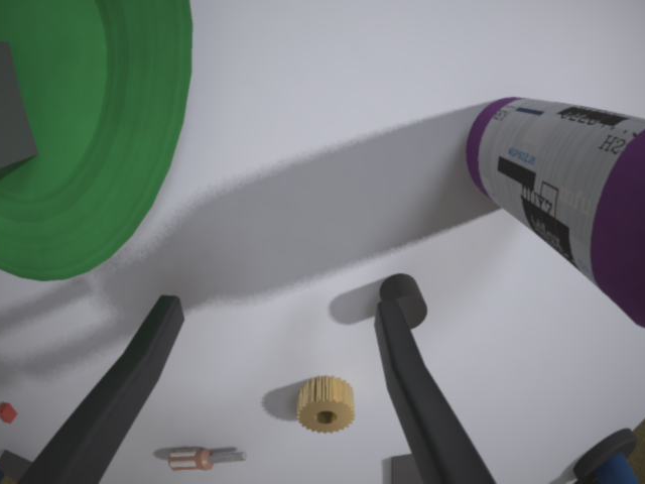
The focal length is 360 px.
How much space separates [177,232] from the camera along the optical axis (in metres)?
0.17

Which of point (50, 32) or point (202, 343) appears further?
point (202, 343)

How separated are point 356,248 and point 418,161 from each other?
5.2cm

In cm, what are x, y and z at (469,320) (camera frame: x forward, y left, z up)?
(19.7, -8.7, -4.6)

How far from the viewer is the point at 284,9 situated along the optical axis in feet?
0.43

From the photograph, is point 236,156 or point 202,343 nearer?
point 236,156

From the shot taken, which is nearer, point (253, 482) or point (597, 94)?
point (597, 94)

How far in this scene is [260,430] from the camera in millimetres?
239

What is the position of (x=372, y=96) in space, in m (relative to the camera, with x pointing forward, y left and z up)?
(0.147, -0.022, 0.064)

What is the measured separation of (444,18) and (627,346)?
0.29m

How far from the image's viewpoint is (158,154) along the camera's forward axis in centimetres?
14.0

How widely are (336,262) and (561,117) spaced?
0.12 metres

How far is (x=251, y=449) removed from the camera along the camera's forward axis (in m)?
0.25

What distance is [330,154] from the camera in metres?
0.16

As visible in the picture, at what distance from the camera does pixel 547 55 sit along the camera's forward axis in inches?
5.35

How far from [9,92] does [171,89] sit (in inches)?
4.04

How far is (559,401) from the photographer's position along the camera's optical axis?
0.24 meters
